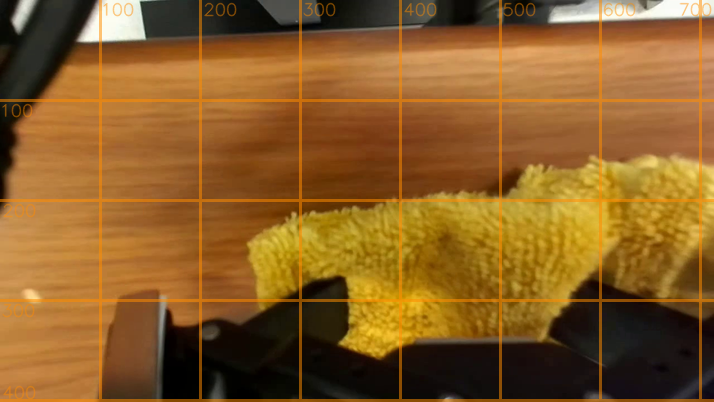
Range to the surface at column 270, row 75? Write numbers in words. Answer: Eleven centimetres.
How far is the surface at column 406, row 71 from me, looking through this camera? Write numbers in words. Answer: Eleven centimetres.
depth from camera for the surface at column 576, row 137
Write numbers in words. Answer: Twelve centimetres.
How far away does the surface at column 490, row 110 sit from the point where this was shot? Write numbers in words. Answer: Twelve centimetres.
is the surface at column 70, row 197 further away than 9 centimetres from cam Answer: Yes.
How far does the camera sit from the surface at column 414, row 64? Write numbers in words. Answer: Eleven centimetres.
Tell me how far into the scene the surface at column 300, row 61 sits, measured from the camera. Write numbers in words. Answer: Eleven centimetres.
